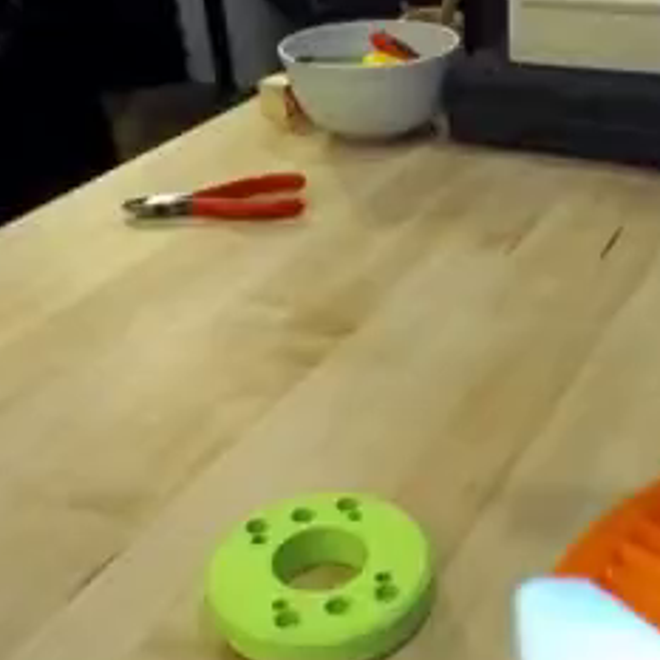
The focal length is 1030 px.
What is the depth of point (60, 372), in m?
0.576
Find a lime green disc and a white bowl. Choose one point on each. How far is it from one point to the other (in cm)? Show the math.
Lime green disc: at (321, 565), depth ≈ 42.6 cm
White bowl: at (358, 100), depth ≈ 83.3 cm
Offset across the image ≈ 33.2 cm
Depth offset = 83.3 - 42.6 = 40.7 cm
Distance = √(offset across the image² + depth offset²) = √(33.2² + 40.7²) = 52.5 cm
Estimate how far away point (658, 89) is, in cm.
77.7
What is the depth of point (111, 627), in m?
0.409
